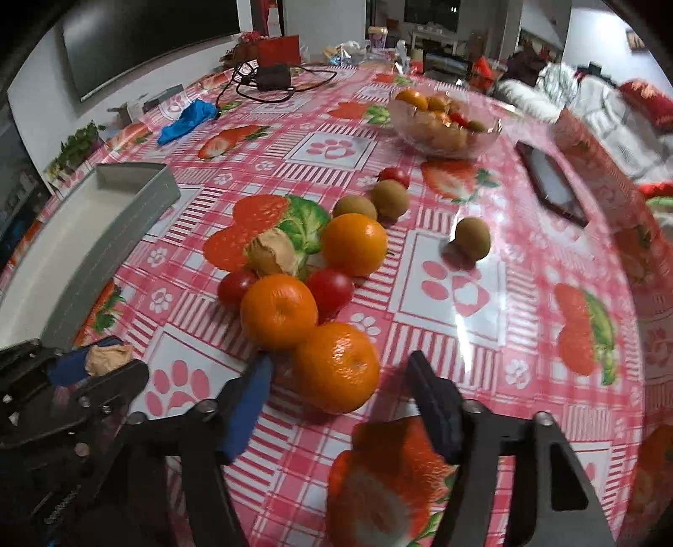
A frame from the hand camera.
Input: I'd like to know the distance between the spot at (473, 302) and the spot at (410, 102). (in mm) Answer in JSON.
Output: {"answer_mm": 212}
Input: Give the depth of the spot at (348, 192) relative to the camera. (in mm) Answer in JSON.
Output: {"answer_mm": 188}
Input: Is the spot at (355, 344) nearer the camera than the spot at (473, 302), or is it the reverse? Answer in JSON.
Output: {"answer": "spot at (355, 344)"}
Input: What's nearer the camera in this picture, the spot at (308, 266) or the spot at (508, 189)? Answer in JSON.
Output: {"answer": "spot at (308, 266)"}
Input: closer one? the spot at (176, 370) / the spot at (410, 102)
Answer in JSON.
Output: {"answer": "spot at (176, 370)"}
